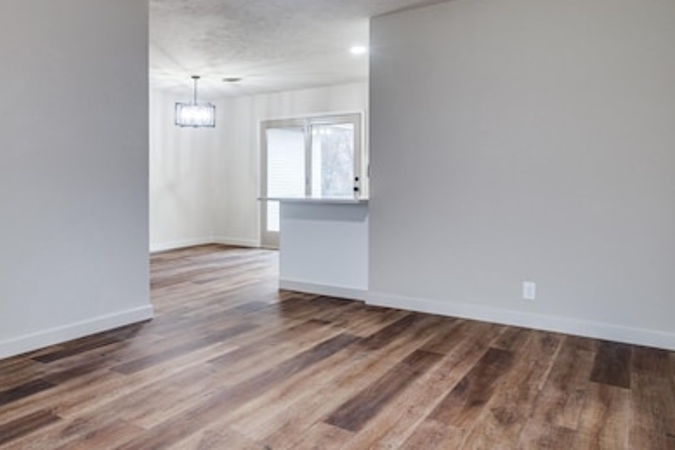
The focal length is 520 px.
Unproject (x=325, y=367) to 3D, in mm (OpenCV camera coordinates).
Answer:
(-90, 809, 3070)

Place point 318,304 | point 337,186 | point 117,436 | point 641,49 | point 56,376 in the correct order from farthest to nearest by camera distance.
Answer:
point 337,186 → point 318,304 → point 641,49 → point 56,376 → point 117,436

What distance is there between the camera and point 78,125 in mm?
3309

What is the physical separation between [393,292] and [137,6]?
3.09 metres

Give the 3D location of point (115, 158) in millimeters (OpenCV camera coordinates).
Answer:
(-1639, -484, 3590)

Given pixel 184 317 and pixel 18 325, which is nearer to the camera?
pixel 18 325

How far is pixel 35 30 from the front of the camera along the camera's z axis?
2.98 m

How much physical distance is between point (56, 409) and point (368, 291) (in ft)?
9.14

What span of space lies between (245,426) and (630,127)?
3.07 metres

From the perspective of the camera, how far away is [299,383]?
2821mm

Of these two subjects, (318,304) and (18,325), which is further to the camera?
(318,304)

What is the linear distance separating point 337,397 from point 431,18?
3037mm

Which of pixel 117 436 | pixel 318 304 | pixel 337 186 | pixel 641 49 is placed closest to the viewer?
pixel 117 436

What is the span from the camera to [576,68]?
12.3 feet

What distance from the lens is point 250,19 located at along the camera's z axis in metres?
4.31

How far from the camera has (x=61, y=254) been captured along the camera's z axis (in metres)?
3.26

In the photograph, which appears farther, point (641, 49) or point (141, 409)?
point (641, 49)

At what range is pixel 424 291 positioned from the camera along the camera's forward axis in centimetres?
438

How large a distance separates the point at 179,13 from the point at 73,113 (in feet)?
4.51

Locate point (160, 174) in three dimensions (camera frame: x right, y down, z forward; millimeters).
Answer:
(-2791, -791, 7760)

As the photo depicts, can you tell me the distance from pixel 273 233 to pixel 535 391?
19.2 ft

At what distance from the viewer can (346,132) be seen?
7604 mm

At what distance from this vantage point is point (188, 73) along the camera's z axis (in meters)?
6.34
